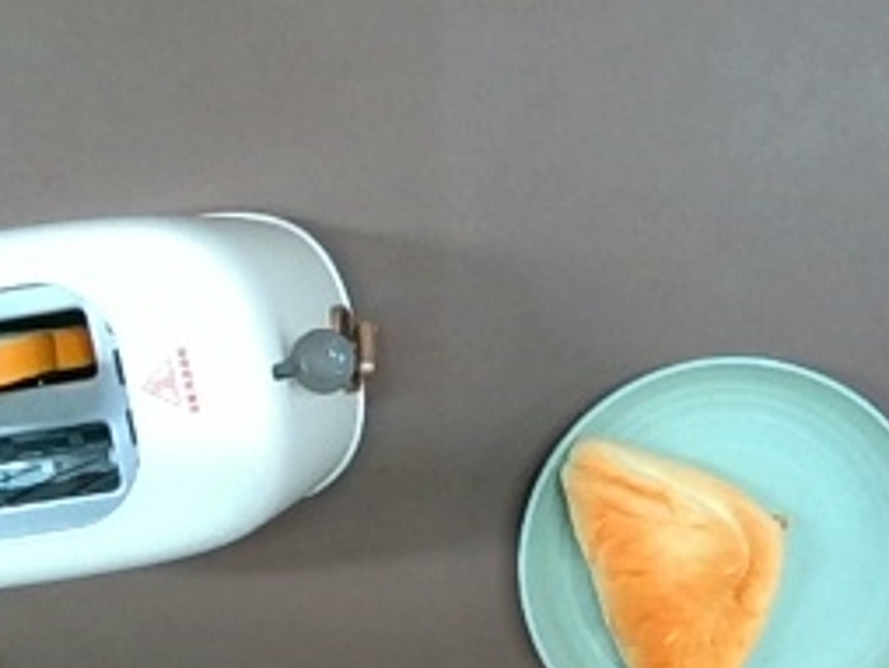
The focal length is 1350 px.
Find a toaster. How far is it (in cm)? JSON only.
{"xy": [92, 396], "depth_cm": 49.1}
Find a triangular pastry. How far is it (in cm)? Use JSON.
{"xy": [684, 554], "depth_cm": 60.7}
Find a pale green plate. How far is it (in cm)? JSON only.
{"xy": [785, 431], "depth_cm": 63.8}
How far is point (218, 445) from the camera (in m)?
0.489
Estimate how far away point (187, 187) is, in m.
0.633
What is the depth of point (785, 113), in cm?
62.2
